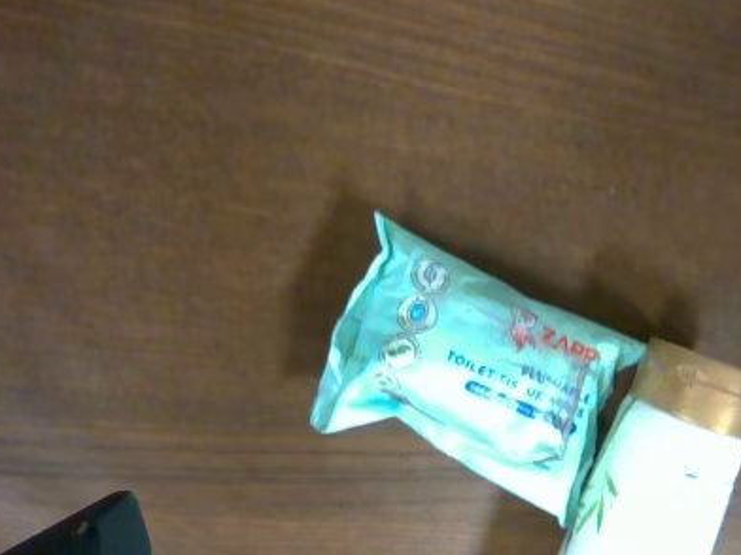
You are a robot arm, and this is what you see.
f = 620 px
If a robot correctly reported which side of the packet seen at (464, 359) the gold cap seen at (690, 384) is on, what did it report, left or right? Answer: Right.
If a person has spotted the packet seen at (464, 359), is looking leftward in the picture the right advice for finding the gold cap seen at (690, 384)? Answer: No.
